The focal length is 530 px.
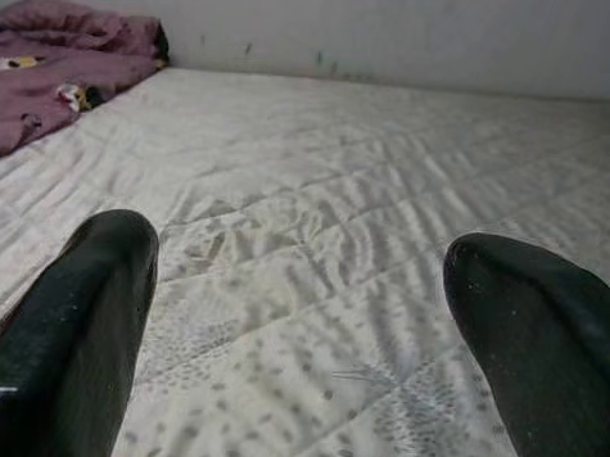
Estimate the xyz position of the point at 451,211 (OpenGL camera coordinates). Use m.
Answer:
(0.174, 0.021, -0.635)

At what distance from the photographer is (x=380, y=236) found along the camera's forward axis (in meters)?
0.550

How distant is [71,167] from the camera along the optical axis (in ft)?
2.152

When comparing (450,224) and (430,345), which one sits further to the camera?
(450,224)

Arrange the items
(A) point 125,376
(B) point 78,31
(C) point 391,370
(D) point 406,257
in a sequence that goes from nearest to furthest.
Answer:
1. (A) point 125,376
2. (C) point 391,370
3. (D) point 406,257
4. (B) point 78,31

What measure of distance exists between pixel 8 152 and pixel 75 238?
702mm

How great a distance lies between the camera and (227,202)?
0.596m

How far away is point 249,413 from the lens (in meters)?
0.315

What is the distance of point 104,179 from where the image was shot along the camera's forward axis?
2.068 ft

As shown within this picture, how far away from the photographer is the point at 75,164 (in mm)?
666

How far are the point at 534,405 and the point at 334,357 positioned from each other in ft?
0.985

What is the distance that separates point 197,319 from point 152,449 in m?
0.122

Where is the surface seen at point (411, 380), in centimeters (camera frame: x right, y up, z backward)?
(7.0, -10.2, -35.5)

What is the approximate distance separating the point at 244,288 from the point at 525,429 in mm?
371

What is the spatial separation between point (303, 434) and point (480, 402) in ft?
0.391

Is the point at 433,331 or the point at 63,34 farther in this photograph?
the point at 63,34

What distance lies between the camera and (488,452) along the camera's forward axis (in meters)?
0.308

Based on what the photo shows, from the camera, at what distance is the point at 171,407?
1.029 ft

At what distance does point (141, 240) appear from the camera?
0.094 m

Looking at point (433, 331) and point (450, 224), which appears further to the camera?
point (450, 224)

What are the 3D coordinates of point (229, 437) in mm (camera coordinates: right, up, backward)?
(-44, -119, -298)

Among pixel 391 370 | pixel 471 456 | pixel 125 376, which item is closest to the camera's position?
pixel 125 376

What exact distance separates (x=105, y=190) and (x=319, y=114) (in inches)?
20.11
